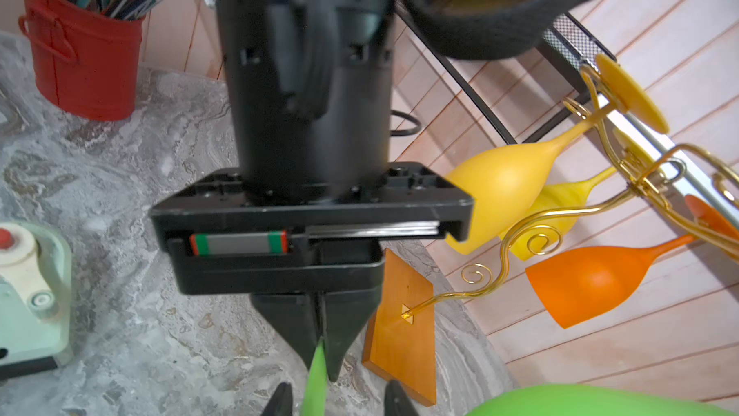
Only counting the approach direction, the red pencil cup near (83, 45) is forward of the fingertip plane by 10 in.
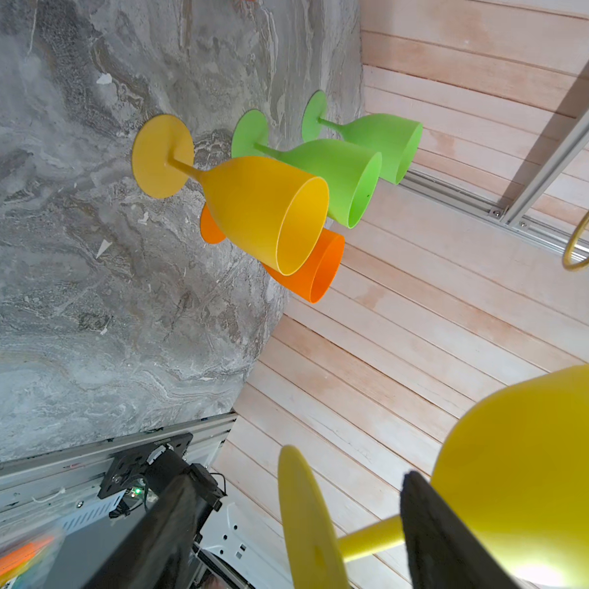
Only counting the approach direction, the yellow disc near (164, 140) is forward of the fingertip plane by 11 in.
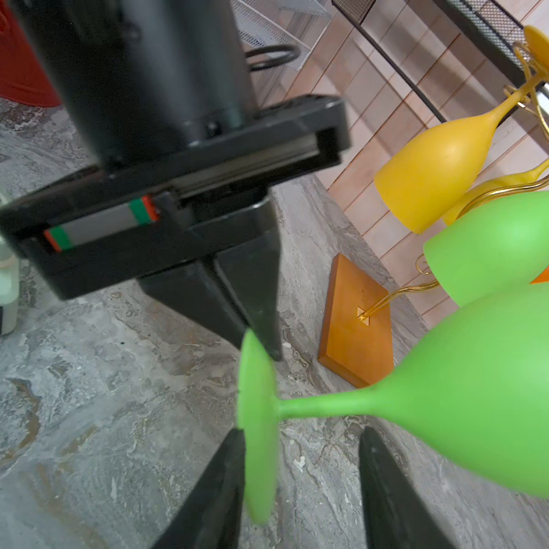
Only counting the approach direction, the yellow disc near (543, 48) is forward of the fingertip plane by 9 in.
